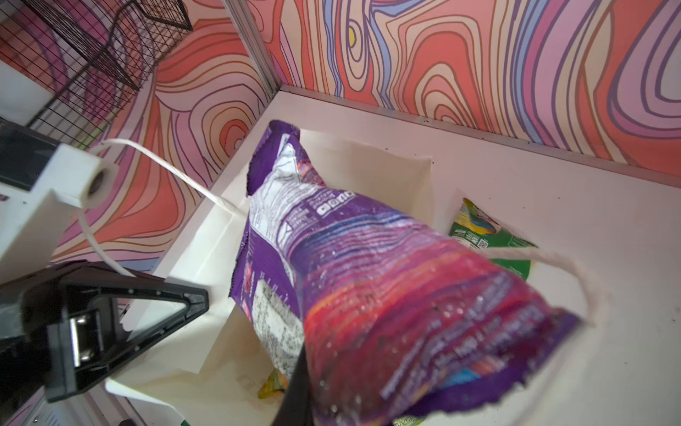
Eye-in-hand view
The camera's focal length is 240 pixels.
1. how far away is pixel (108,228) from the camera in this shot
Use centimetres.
About 49.0 cm from the camera.
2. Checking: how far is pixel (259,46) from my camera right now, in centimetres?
I'd say 60.9 cm.
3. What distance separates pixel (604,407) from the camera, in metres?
I'd estimate 0.282 m.
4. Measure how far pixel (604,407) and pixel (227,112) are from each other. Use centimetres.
Around 82.3 cm.
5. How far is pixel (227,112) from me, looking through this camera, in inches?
That's 24.6 in.
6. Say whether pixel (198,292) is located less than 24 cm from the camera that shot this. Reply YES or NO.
YES
